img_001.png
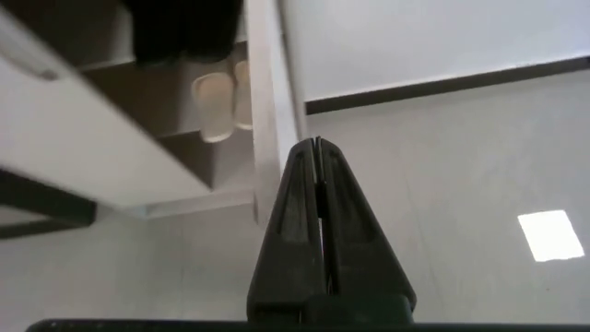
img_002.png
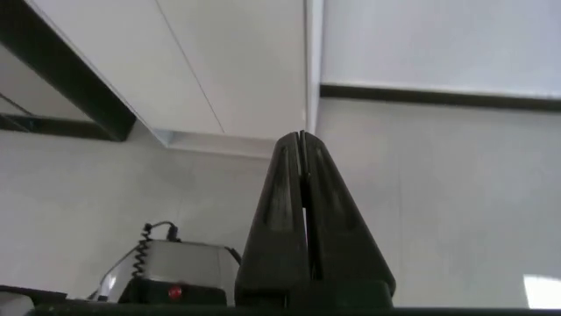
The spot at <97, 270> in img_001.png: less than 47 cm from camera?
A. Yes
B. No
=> B
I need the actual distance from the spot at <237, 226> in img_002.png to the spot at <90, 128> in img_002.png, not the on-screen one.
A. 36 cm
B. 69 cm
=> B
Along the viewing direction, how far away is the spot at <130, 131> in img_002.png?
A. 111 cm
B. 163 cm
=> A
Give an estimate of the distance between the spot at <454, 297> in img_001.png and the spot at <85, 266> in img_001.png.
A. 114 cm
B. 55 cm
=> A
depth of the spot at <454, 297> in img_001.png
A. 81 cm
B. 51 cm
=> A
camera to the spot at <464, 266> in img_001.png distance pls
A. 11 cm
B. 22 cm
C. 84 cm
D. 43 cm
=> C
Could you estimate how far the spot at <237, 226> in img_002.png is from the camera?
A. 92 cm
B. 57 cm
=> A
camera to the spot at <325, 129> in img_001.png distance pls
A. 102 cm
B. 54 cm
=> A
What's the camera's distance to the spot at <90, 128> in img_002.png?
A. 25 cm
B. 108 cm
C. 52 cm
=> B
